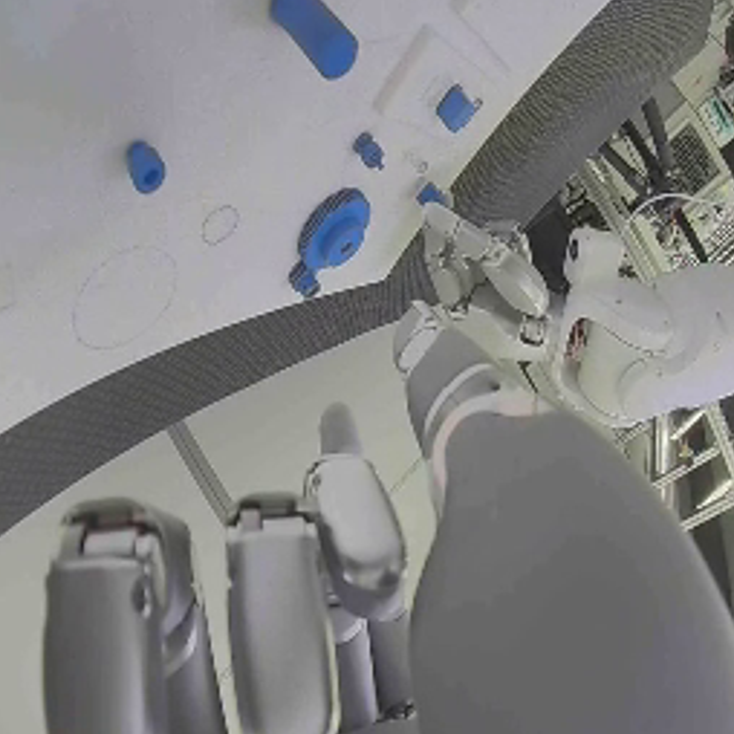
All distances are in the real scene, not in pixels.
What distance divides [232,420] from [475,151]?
3.288 feet

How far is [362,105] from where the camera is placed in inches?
9.05

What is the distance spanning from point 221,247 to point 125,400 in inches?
4.77

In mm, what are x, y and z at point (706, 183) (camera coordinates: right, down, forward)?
(2344, -1259, 2095)

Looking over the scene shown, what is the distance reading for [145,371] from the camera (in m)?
0.27

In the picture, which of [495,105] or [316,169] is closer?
[316,169]

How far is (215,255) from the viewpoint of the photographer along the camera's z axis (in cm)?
24.4

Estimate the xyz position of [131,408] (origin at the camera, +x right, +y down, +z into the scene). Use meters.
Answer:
(-0.187, 0.017, 0.286)

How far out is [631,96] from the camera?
46.3cm

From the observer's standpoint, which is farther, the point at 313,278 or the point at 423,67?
the point at 313,278

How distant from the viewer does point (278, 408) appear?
1.25 meters

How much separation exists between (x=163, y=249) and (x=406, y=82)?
0.16 meters

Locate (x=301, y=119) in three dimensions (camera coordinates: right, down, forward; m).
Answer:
(-0.039, -0.111, 0.209)

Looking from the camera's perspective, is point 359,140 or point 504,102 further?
point 504,102

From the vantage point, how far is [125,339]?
0.23 meters

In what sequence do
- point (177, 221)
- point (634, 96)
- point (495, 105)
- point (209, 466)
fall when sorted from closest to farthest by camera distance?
point (177, 221), point (495, 105), point (634, 96), point (209, 466)

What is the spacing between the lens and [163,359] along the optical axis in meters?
0.28

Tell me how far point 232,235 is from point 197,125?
0.261 feet

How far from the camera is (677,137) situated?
7.452ft

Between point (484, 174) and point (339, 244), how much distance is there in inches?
8.74

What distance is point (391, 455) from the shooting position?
4.490 feet

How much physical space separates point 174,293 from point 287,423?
1.03 m

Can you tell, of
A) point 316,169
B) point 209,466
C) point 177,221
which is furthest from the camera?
point 209,466
